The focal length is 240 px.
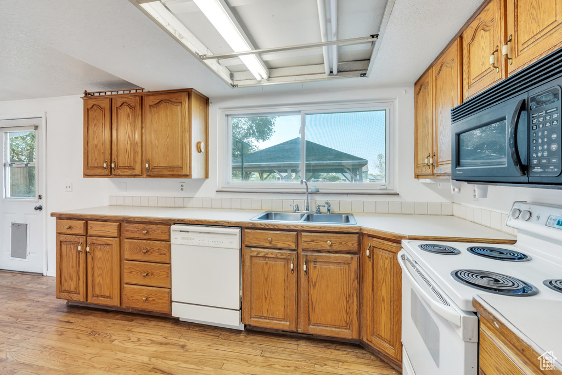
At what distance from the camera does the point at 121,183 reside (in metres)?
2.97

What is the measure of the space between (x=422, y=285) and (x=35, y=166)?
4.50 metres

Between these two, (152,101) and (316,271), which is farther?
(152,101)

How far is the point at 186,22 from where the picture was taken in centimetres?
161

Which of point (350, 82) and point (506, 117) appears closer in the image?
point (506, 117)

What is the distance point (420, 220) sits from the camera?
200cm

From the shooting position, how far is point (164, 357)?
5.63ft

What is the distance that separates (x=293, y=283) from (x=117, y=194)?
2463mm

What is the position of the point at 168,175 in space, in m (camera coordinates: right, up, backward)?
(-1.15, 0.12, -2.49)

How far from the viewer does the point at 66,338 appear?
191cm

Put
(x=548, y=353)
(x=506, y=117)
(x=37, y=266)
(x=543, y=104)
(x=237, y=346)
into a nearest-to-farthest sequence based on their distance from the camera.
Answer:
1. (x=548, y=353)
2. (x=543, y=104)
3. (x=506, y=117)
4. (x=237, y=346)
5. (x=37, y=266)

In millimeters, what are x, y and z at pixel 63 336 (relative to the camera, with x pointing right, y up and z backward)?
(-1718, -1179, -1930)

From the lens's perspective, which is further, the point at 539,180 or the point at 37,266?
the point at 37,266

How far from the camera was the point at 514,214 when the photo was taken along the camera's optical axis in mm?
1300

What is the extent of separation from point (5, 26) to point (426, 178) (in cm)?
310

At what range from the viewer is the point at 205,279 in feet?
6.61

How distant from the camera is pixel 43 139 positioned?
312 centimetres

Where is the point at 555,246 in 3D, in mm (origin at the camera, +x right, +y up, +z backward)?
(1195, -258, -1063)

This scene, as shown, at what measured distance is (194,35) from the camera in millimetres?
1734

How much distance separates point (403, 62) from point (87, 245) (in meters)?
3.15

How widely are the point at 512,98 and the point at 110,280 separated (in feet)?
9.83

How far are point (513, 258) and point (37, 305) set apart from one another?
3798 mm

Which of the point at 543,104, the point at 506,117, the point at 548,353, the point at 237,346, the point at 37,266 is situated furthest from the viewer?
the point at 37,266
